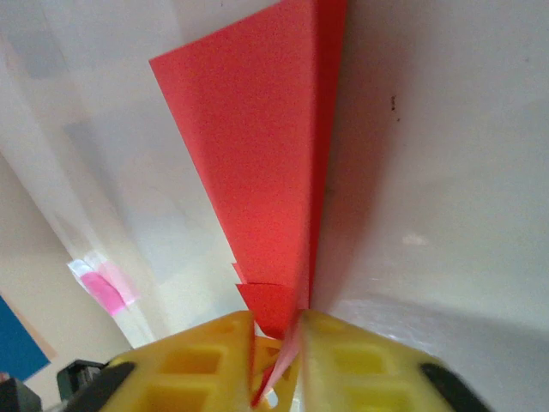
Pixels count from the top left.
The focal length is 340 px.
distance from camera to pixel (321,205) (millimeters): 109
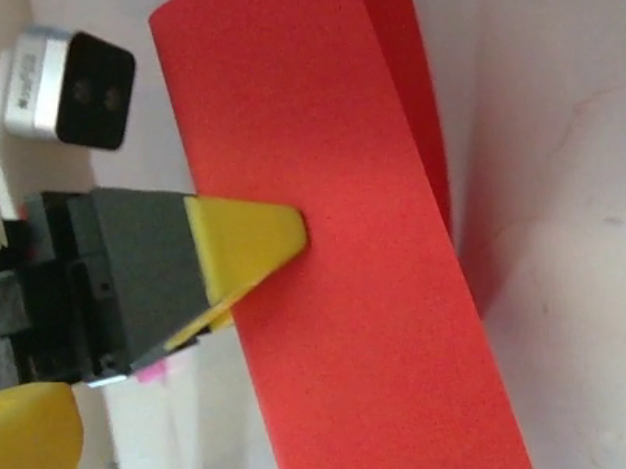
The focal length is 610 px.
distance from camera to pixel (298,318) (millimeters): 211
